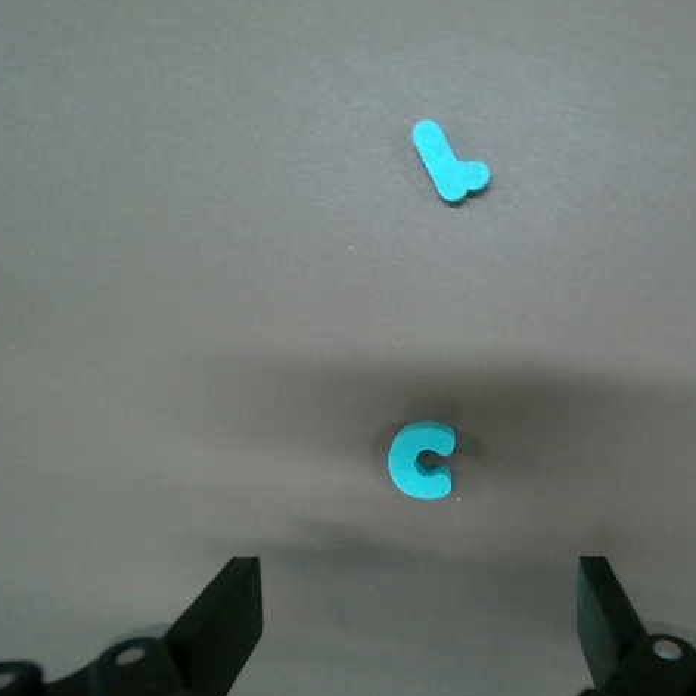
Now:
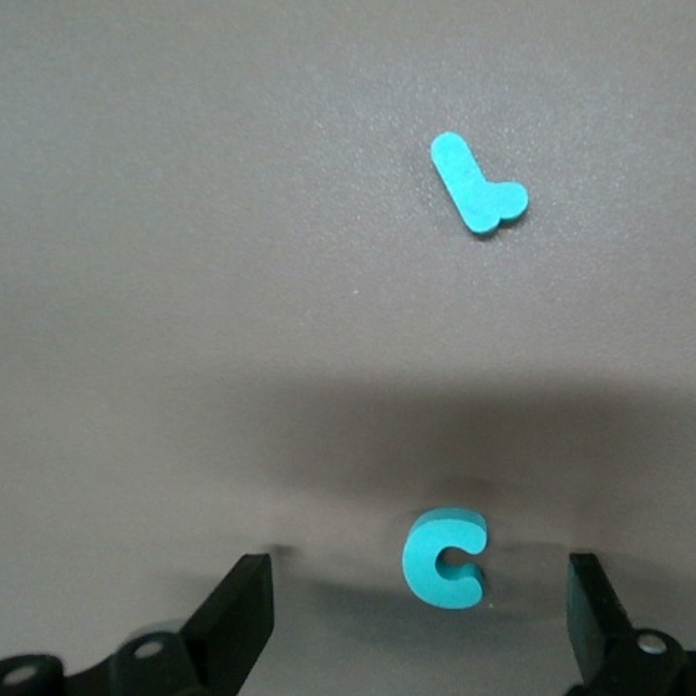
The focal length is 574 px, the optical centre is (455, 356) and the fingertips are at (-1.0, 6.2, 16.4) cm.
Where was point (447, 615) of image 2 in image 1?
[423, 507]
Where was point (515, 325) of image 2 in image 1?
[479, 275]
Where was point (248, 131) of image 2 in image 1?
[262, 114]
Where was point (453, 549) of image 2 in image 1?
[428, 452]
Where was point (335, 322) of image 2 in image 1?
[334, 271]
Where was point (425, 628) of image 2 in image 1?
[404, 535]
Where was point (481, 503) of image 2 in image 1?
[451, 418]
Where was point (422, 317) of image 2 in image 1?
[405, 268]
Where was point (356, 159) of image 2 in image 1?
[351, 139]
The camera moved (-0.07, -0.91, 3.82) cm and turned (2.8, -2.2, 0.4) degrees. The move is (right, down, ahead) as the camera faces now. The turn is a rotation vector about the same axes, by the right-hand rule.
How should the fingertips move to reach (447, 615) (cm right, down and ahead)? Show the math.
In image 1: (423, 507)
Lens distortion: small
Corrected for the turn = (423, 507) rotated by (-2.8, 2.2, -0.4) degrees = (446, 537)
Parallax in y = 537 − 615 = -78 px
Pixels from centre = 537 − 356 = 181 px
Depth = (focal length × move down − pixels from centre × move ahead) / parallax = (574 × (-0.91) − 181 × 3.82) / (-78) = (-522.34 − 691.42) / (-78) = -1213.76 / (-78) = 15.6 cm
Right of the camera = (x − centre x) × depth / focal length = (447 − 455) × 15.6 / 574 = -0.2 cm
Down from the camera = (y − centre y) × depth / focal length = (615 − 356) × 15.6 / 574 = 7.0 cm
From the fingertips = (right, down, depth) − fingertips = (-0.2, 7.0, 15.6) − (-1.0, 6.2, 16.4) = (0.8, 0.8, -0.8) cm
Between the fingers? yes
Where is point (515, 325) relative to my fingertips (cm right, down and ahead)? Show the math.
In image 1: (479, 275)
Lens distortion: small
Corrected for the turn = (479, 275) rotated by (-2.8, 2.2, -0.4) degrees = (500, 303)
Parallax in y = 303 − 325 = -22 px
Pixels from centre = 303 − 356 = -53 px
Depth = (focal length × move down − pixels from centre × move ahead) / parallax = (574 × (-0.91) − (-53) × 3.82) / (-22) = (-522.34 − (-202.46)) / (-22) = -319.88 / (-22) = 14.5 cm
Right of the camera = (x − centre x) × depth / focal length = (515 − 455) × 14.5 / 574 = 1.5 cm
Down from the camera = (y − centre y) × depth / focal length = (325 − 356) × 14.5 / 574 = -0.8 cm
From the fingertips = (right, down, depth) − fingertips = (1.5, -0.8, 14.5) − (-1.0, 6.2, 16.4) = (2.5, -7.0, -1.9) cm
Between the fingers? no
